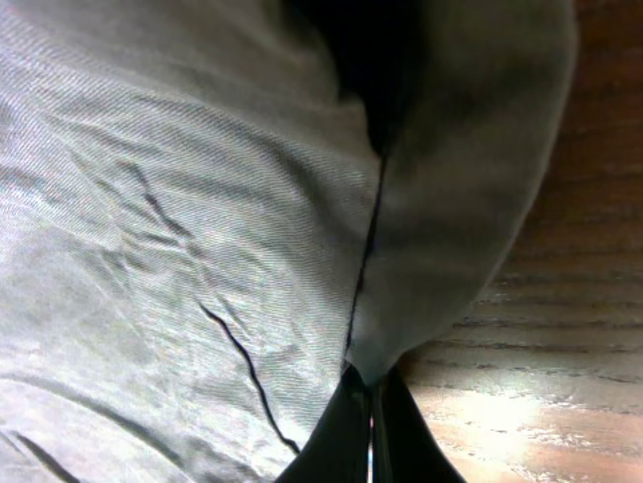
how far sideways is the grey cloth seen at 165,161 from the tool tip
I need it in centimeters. left: 4.0 cm
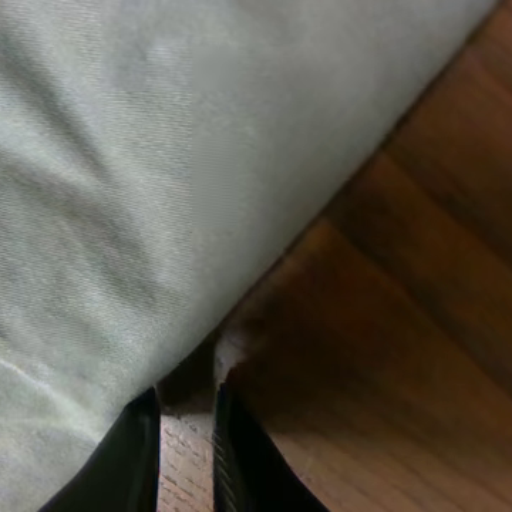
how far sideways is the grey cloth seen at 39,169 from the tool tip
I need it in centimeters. left: 2.9 cm
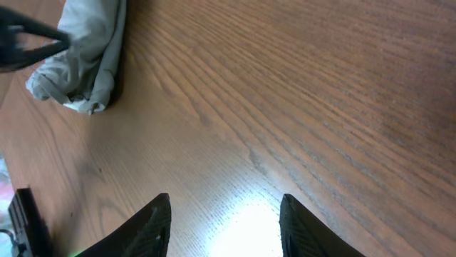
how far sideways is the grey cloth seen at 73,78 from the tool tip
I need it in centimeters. left: 24.5 cm
